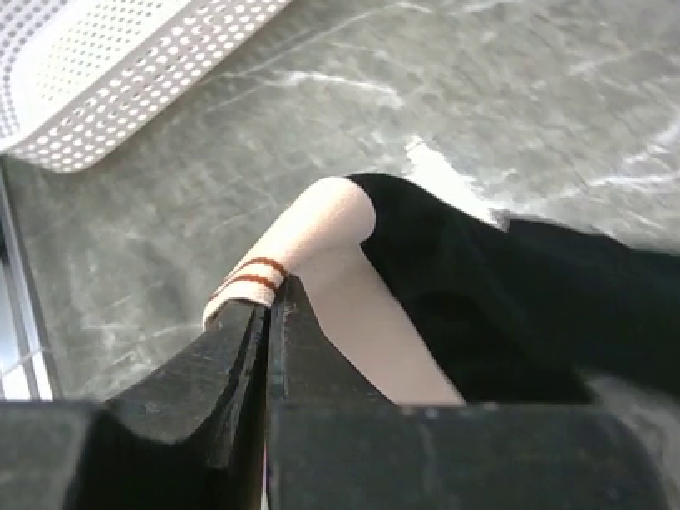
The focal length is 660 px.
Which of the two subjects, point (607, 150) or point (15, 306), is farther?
point (15, 306)

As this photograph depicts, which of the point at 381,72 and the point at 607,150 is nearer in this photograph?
the point at 607,150

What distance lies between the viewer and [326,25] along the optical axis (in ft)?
1.60

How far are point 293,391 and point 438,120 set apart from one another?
0.36 meters

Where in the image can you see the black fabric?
(551,296)

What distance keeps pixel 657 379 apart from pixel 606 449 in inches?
12.55

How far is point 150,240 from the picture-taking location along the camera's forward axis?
1.563 ft

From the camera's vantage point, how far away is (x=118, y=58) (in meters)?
0.43

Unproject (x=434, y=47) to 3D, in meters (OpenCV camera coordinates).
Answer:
(0.065, -0.143, 0.445)

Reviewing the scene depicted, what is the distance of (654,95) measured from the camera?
37.9cm

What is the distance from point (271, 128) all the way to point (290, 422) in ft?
1.48

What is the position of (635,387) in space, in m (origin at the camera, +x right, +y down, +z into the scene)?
(0.143, 0.064, 0.330)

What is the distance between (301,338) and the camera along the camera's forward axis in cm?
10.3

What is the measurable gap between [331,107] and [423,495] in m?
0.44

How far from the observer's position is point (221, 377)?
8.7 centimetres

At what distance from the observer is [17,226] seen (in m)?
0.54

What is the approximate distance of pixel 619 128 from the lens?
37.9 cm

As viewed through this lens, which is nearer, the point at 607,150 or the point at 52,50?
the point at 607,150
